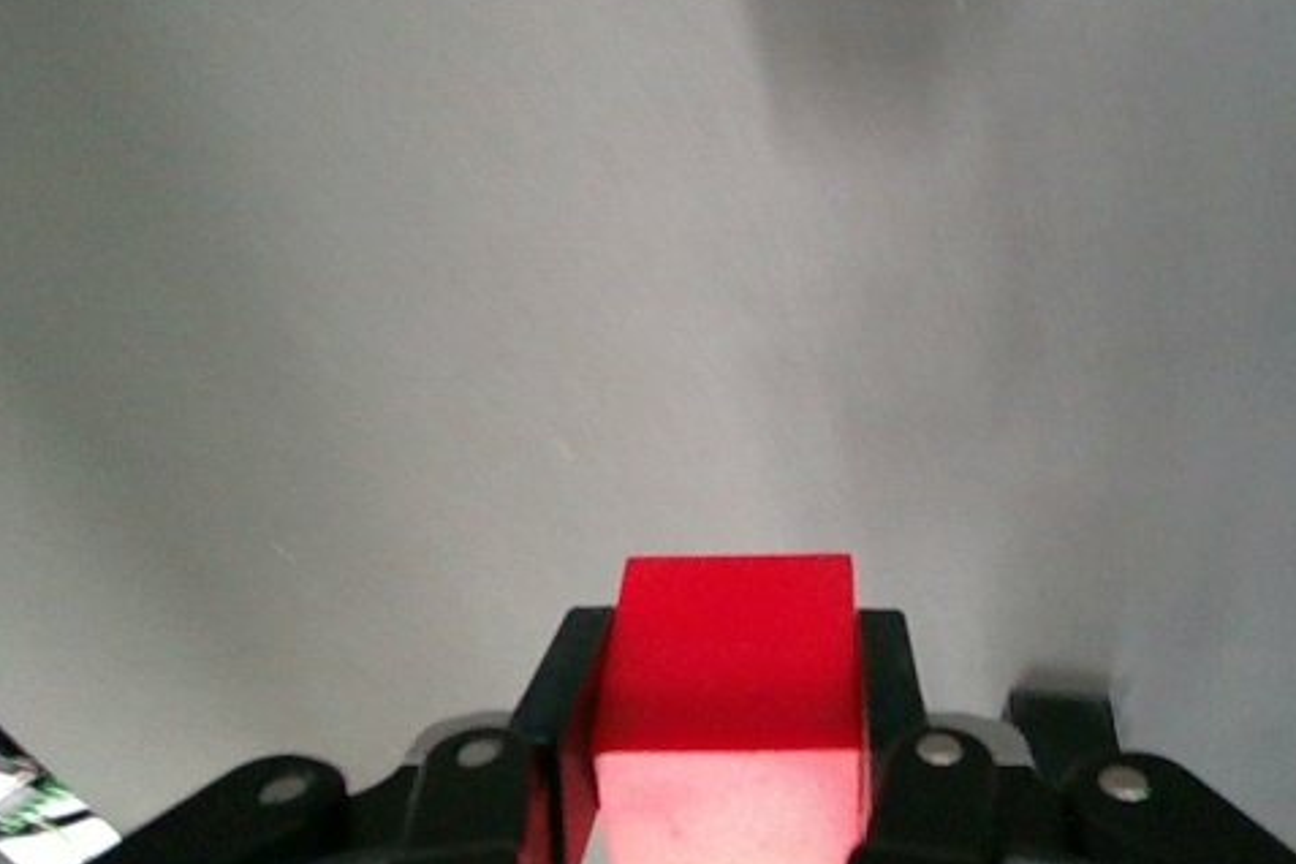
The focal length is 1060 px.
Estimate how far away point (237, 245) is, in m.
0.249
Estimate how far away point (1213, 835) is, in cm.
10.1
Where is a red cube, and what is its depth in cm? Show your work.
Pixel: (729, 729)
Edges: (596, 728), (862, 728)
Size in the image = 862 - 596 = 266 px
True size ~ 3.3 cm
Depth = focal length * true size / size in the image = 1060 * 3.3 / 266 = 13.2 cm
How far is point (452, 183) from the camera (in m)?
0.235
